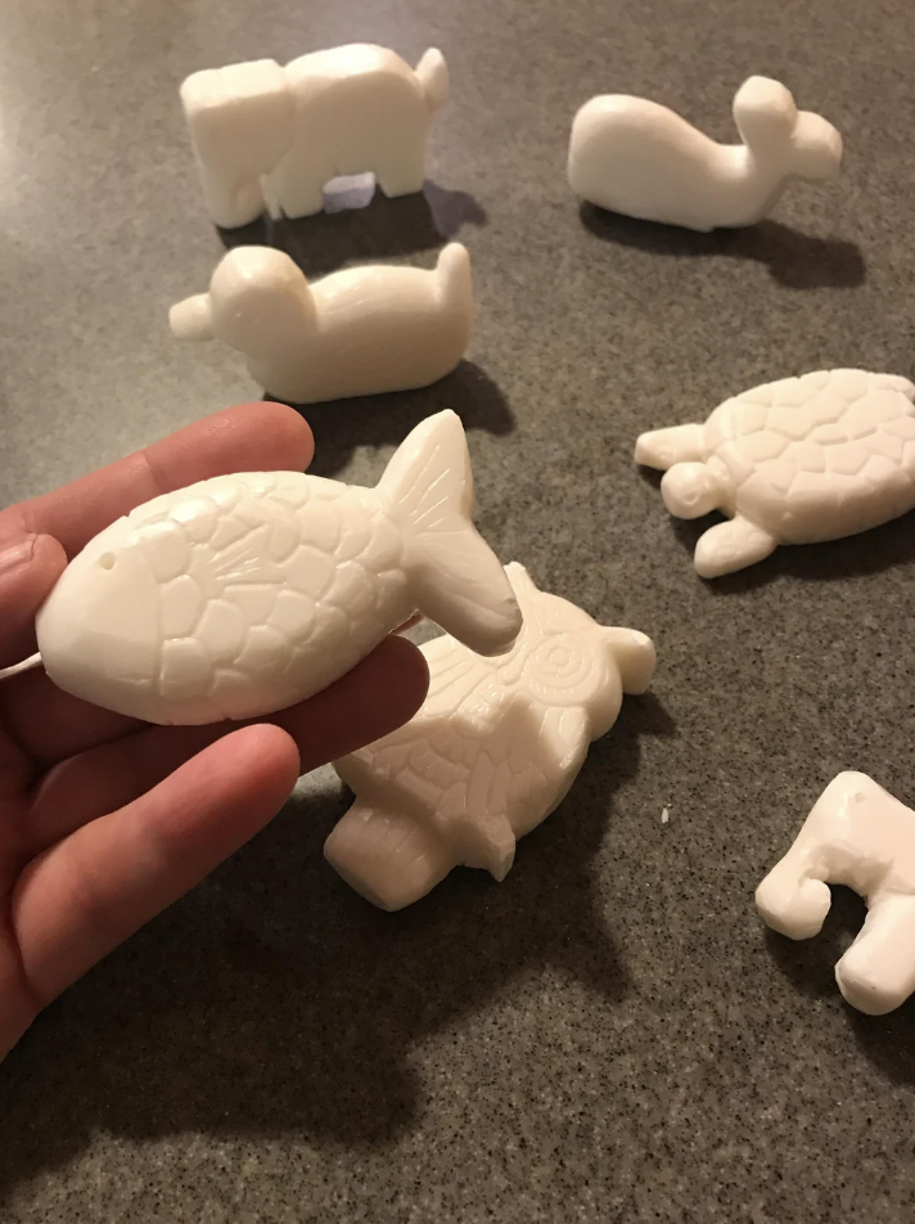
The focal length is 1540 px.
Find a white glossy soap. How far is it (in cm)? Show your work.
Pixel: (273, 585)
Edge pixels: (41, 651), (473, 531)
Apparent size = √((473 - 41)² + (651 - 531)²) = 448 px
Physical size ≈ 7.7 cm
Distance = focal length × physical size / apparent size = 1540 × 7.7 / 448 = 26.5 cm
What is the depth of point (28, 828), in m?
0.283
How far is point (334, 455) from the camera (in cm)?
36.7
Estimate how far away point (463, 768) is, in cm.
29.8
